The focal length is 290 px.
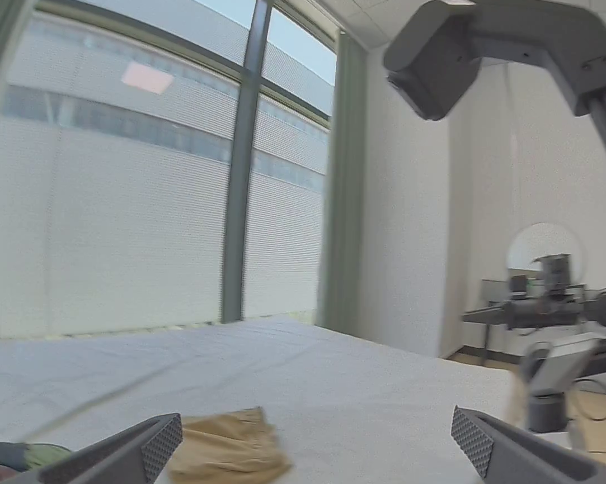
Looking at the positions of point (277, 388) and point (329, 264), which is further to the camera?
point (329, 264)

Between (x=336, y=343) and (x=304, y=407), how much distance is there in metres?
0.69

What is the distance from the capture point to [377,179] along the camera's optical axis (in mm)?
2471

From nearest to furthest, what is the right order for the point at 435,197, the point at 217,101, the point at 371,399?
the point at 371,399
the point at 217,101
the point at 435,197

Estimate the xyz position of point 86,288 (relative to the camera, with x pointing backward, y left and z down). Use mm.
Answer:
(-1222, 1072, 205)

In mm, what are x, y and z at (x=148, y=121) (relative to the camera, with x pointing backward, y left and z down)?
(-1440, 845, -678)

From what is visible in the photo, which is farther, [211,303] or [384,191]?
[384,191]

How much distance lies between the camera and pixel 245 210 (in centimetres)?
181.9

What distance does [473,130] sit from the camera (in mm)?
2620

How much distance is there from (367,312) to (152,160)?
195.9 centimetres

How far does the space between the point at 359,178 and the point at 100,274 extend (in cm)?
209.1

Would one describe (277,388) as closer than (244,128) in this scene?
Yes

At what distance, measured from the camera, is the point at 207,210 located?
1.75m

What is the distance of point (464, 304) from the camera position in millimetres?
2425

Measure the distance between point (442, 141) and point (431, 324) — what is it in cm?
144.1

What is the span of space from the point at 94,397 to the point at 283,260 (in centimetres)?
158.9

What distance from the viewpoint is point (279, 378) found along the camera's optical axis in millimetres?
923

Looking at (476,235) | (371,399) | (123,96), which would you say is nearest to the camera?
(371,399)

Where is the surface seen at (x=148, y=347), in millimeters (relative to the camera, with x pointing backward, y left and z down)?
(-1058, 642, 423)

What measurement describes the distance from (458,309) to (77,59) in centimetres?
315.3

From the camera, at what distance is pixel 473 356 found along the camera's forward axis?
7.597ft

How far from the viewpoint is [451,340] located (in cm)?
222.3

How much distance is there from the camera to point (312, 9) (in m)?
2.18
